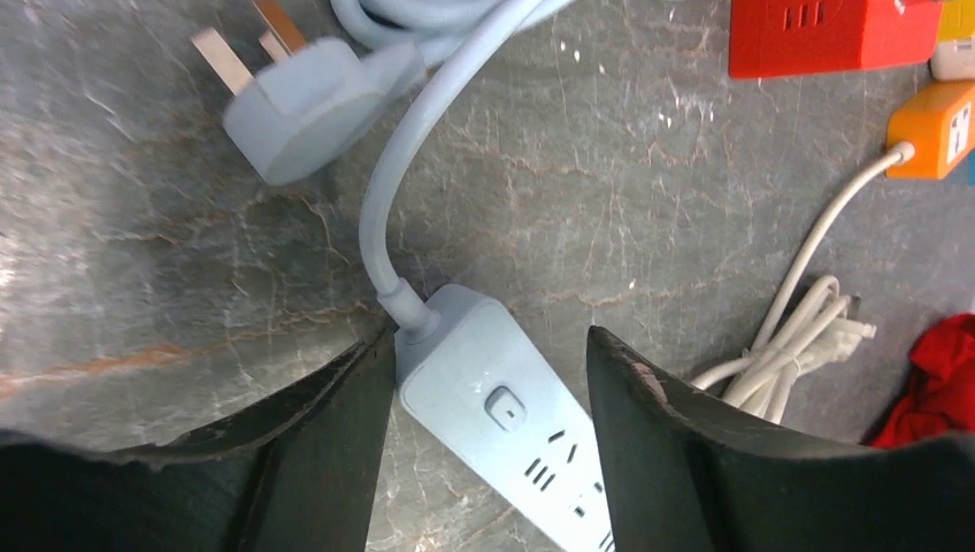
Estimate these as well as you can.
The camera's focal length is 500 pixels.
(1) Give the depth of the red plastic cube socket relative to the camera.
Solution: 8.1in.
(2) Give the depth of the white power strip located at (485, 396) relative to the camera.
Solution: 6.2in.
(3) Should you shift left or right to be lined up with the red plastic cube socket?
Solution: Right.
